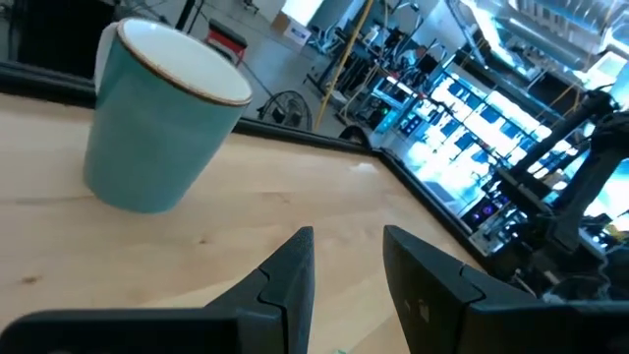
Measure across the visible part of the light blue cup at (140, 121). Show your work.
Actual size ≈ 14.4 cm
Edge pixels: (94, 193), (195, 38)
Apparent size = √((195 − 94)² + (193 − 38)²) = 185 px
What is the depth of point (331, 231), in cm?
41.0
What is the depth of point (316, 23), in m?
4.667
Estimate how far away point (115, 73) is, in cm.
20.1
